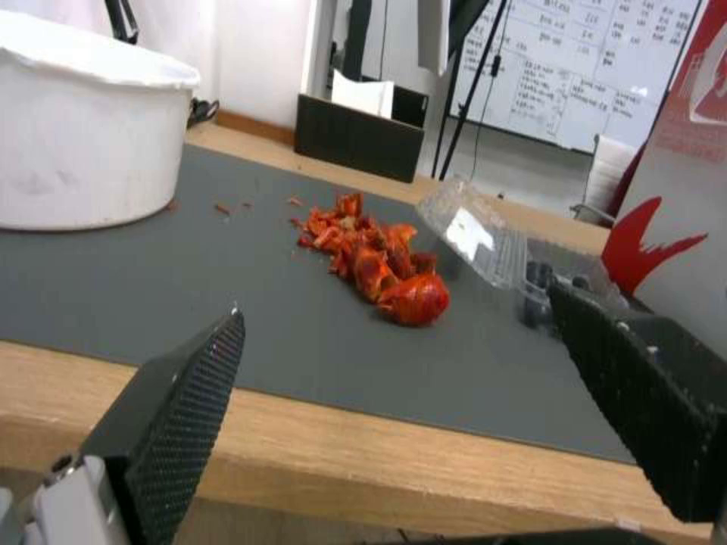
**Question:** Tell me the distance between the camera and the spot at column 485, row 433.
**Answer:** about 20.7 centimeters

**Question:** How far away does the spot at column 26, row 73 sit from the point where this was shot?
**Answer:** about 21.0 centimeters

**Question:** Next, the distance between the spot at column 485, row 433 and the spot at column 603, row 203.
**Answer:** about 200.2 centimeters

